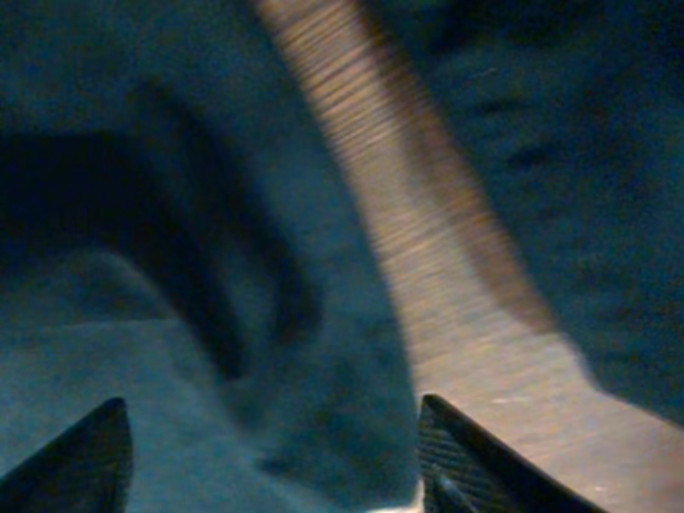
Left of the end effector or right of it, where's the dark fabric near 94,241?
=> left
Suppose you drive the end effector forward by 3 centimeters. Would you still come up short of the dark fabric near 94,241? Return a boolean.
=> true
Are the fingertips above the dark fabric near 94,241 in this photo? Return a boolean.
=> false
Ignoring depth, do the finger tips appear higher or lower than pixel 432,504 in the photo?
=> higher
